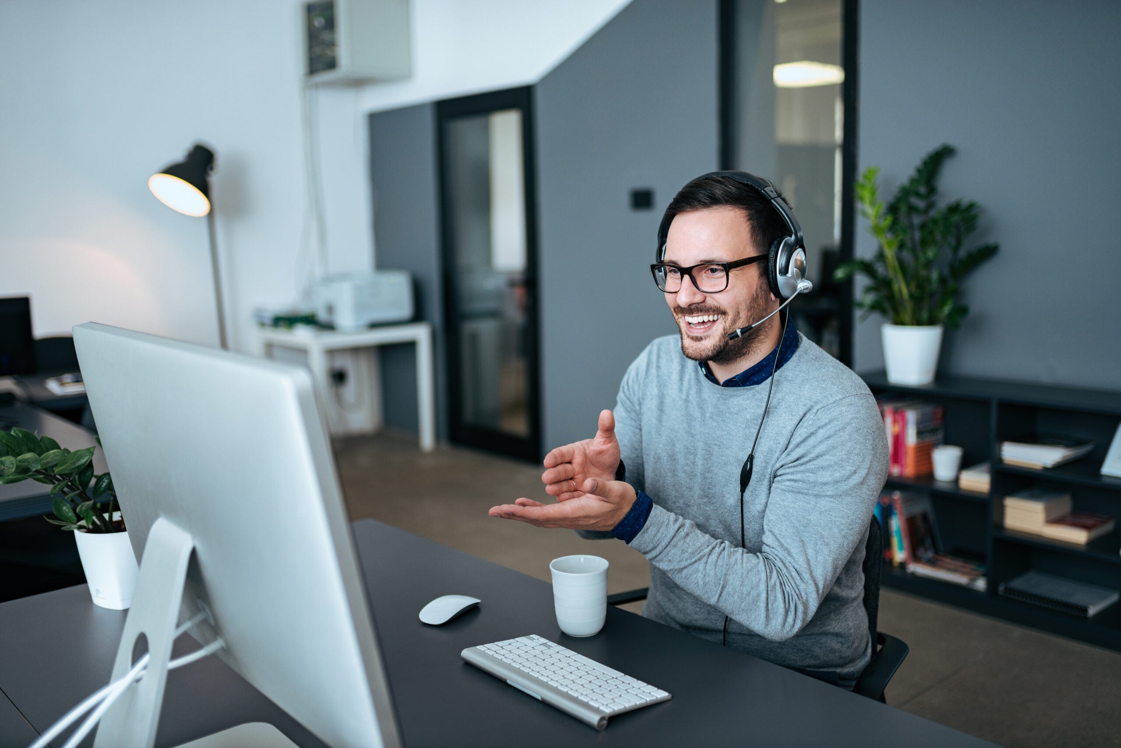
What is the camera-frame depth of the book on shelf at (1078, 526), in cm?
271.1
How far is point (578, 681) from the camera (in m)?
1.056
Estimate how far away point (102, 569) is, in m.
1.329
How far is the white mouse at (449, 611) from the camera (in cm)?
126.5
